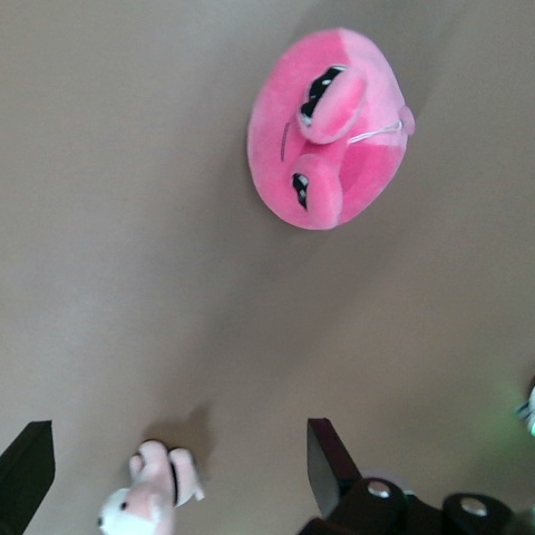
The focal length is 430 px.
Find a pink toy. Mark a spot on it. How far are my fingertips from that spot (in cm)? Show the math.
Where the fingertips would meet: at (180, 426), depth ≈ 16.4 cm
Pink toy: at (331, 125), depth ≈ 32.0 cm
Ahead = object depth − fingertip depth = 32.0 − 16.4 = 15.6 cm
Right of the fingertips ≈ 10.2 cm
Down from the fingertips ≈ -16.7 cm
Distance = √(ahead² + right² + down²) = √(15.6² + 10.2² + (-16.7)²) = 25.0 cm
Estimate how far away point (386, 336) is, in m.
0.619
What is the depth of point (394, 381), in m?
0.657
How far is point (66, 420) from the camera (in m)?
0.742
